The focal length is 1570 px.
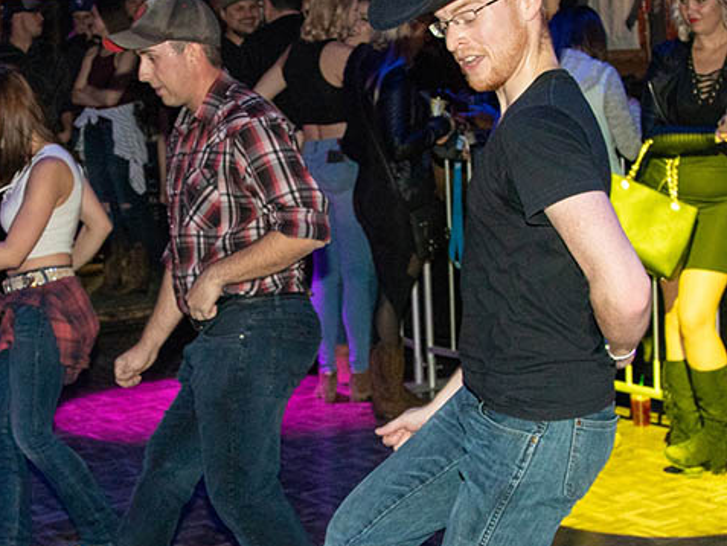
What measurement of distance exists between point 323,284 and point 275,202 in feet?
12.2

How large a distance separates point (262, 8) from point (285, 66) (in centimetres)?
278

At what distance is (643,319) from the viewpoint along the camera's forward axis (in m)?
2.77

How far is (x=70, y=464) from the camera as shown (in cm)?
510

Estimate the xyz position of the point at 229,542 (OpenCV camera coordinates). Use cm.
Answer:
(-49, 99, 575)

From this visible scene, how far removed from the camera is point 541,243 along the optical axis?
2.86 m

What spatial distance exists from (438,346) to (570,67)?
8.04ft

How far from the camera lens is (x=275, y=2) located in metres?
8.13

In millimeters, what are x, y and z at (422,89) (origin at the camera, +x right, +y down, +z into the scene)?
(262, -812, 6972)

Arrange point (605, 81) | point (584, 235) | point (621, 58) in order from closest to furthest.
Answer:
1. point (584, 235)
2. point (605, 81)
3. point (621, 58)

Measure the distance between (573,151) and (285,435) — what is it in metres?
4.70

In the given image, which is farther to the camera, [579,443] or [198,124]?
[198,124]

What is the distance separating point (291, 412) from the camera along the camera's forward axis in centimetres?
778

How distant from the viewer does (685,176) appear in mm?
6167

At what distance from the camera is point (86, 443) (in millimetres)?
7325

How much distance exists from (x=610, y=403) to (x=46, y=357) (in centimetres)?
243

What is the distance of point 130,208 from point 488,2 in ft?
27.2

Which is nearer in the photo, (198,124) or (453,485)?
(453,485)

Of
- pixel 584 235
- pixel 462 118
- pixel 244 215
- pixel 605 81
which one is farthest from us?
pixel 462 118

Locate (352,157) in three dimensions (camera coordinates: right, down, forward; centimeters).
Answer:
(-5, -54, 733)

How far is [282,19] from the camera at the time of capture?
8117 mm

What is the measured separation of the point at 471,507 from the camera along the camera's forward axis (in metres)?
2.95

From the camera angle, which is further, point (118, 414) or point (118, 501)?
point (118, 414)
